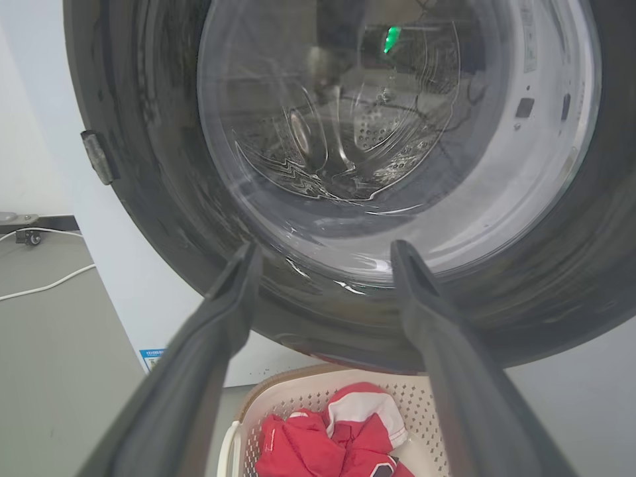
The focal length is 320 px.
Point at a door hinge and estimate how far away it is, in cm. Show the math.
Location: (97, 156)
Edges: (88, 131), (110, 183)
Span in pixels = sqrt((110 - 88)^2 + (183 - 131)^2) = 56 px
Real span ≈ 4.7 cm
Depth = focal length * real span / span in pixels = 320 * 4.7 / 56 = 26.9 cm
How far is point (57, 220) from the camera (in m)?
0.928
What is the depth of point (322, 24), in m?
0.294
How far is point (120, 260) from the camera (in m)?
0.375
